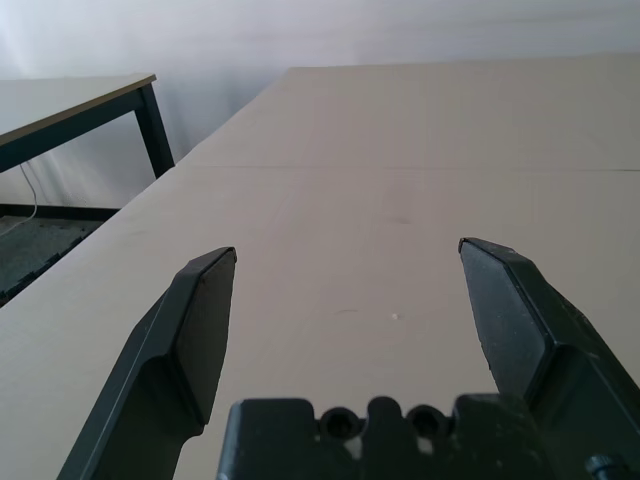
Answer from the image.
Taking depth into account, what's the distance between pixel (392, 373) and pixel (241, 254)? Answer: 179 mm.
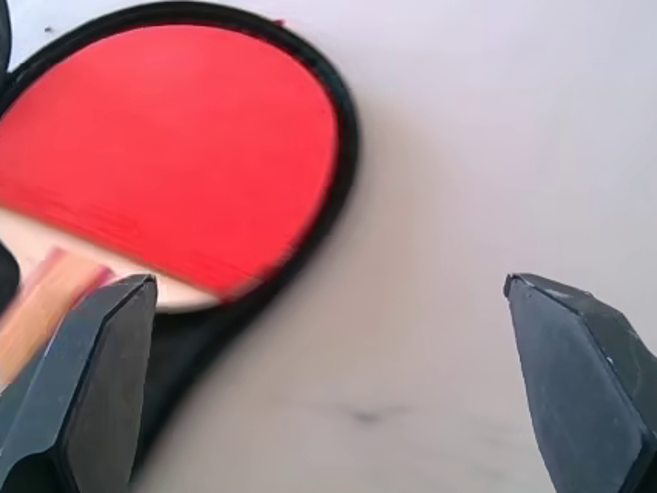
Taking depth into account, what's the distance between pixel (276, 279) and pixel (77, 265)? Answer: 76 mm.
